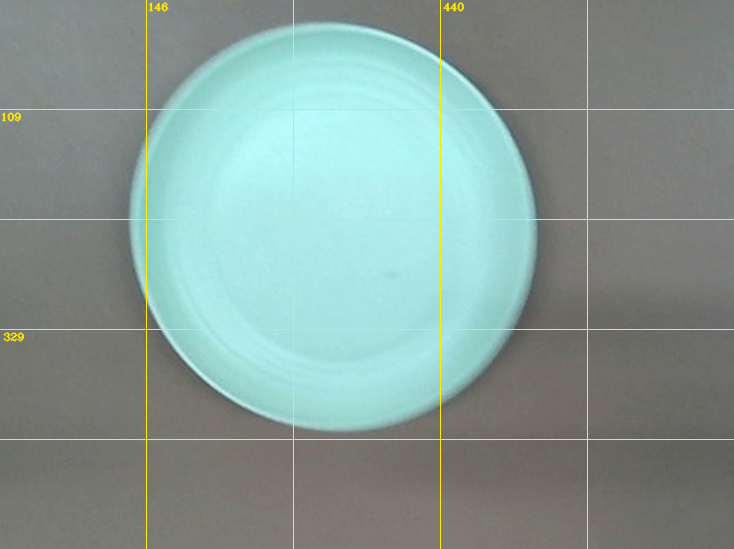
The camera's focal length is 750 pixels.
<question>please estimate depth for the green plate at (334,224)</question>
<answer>441 millimeters</answer>
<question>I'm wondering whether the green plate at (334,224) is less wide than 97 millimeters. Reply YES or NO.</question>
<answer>NO</answer>
